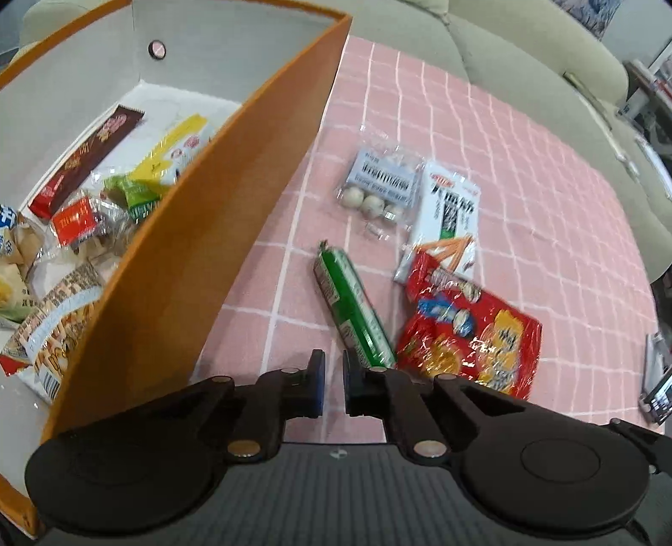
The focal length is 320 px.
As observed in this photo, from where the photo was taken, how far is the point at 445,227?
9.60 inches

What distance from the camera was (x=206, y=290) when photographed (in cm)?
13.8

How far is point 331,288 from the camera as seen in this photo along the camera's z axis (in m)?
0.192

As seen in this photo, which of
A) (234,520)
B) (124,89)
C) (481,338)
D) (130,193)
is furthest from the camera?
(124,89)

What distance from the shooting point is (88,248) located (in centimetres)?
14.5

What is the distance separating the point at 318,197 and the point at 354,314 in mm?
98

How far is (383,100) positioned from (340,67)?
0.078 meters

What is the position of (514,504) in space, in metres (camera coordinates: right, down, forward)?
(0.031, 0.040, 0.037)

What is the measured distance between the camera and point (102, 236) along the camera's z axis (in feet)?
0.486

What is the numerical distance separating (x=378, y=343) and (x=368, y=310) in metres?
0.021

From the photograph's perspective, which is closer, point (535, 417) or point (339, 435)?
point (535, 417)

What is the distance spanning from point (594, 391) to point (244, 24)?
0.461 meters

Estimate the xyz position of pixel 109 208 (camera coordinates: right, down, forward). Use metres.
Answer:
(-0.132, -0.039, 0.148)

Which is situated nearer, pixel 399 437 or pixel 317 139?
pixel 399 437

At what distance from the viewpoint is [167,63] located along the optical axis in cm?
22.3

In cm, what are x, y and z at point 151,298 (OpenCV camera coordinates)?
(-5.5, 0.7, 8.4)

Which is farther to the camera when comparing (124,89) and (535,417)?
(124,89)

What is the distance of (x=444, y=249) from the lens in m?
0.233

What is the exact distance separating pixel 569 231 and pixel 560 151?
0.672ft

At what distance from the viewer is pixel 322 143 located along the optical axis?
261 millimetres

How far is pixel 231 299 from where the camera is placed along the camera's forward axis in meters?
0.185

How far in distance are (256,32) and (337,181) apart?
0.142 m

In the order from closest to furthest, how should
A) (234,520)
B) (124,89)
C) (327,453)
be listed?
(234,520) → (327,453) → (124,89)
